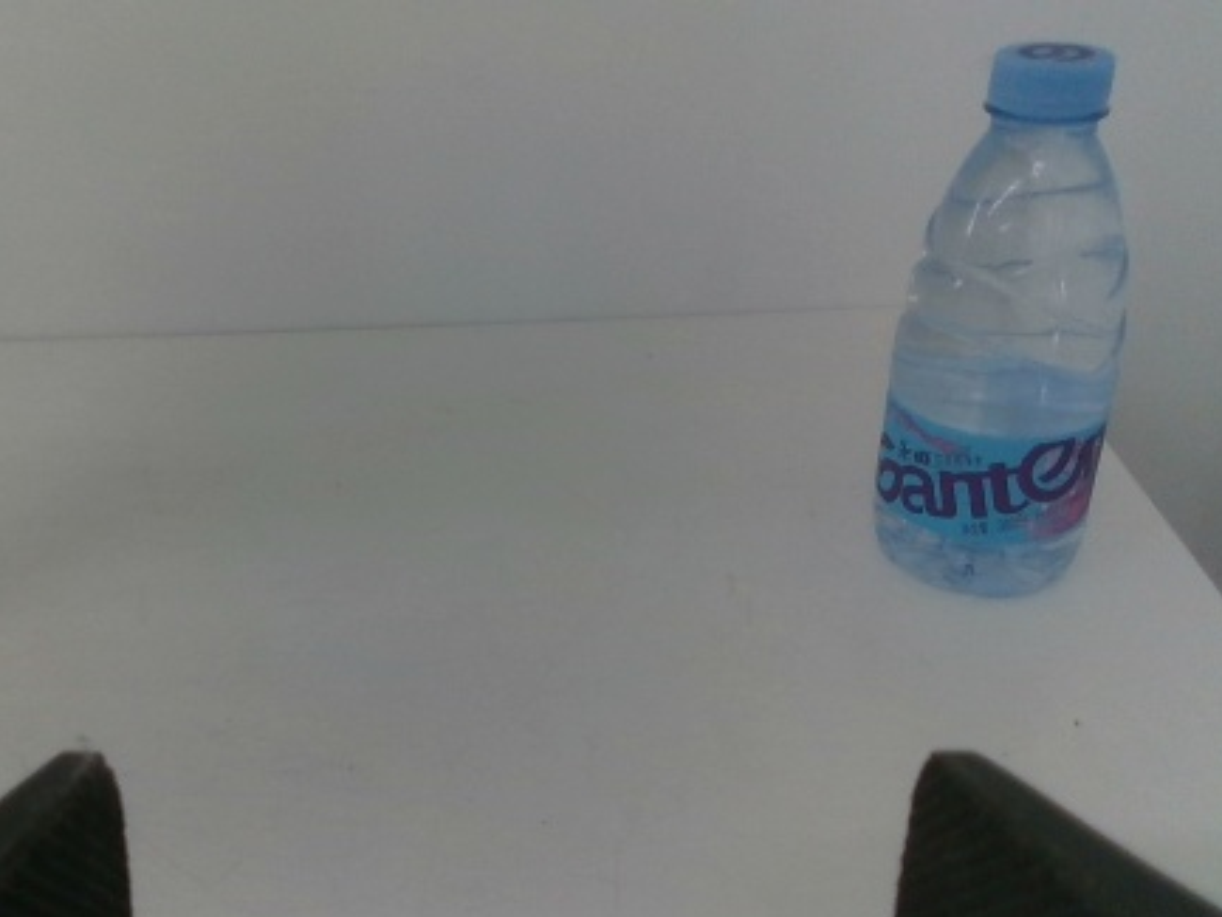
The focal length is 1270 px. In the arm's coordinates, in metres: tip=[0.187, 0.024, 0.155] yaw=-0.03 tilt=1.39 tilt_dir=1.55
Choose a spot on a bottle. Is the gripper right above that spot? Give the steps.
Bottle: at (1006, 348)
Where the gripper would land: below the picture
Gap right in the picture ~ 0.150 m
Gap up in the picture ~ 0.255 m
Picture right, in the arm's axes = (cos(yaw), sin(yaw)) = (cos(-0.03), sin(-0.03)) = (1.000, -0.030)
Picture up, in the arm's axes = (-sin(yaw), cos(yaw)) = (0.030, 1.000)
Move = gap right * picture right + gap up * picture up = 0.150 * (1.000, -0.030) + 0.255 * (0.030, 1.000) = (0.158, 0.251) m
Target = tip + move = (0.187, 0.024) + (0.158, 0.251) = (0.345, 0.275) m
Length of the move = sqrt(0.158**2 + 0.251**2) = 0.297 m
Lined up (within 0.02 m)? 0.297 >= 0.02, so no
